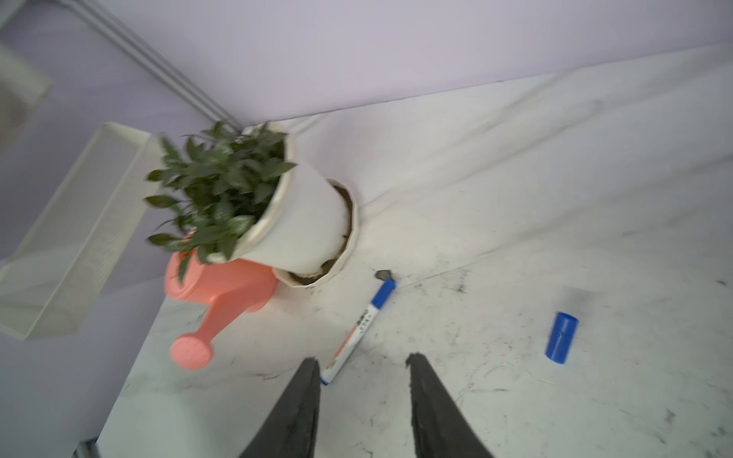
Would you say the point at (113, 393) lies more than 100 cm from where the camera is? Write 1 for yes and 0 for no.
0

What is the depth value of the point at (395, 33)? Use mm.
Estimated at 333 mm.

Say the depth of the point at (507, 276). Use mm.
I'd estimate 254 mm.

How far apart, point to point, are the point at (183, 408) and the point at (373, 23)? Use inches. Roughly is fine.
The distance is about 24 in.

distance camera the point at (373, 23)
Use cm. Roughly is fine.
33 cm or so.

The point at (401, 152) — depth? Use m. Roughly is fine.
Roughly 0.38 m from the viewpoint.

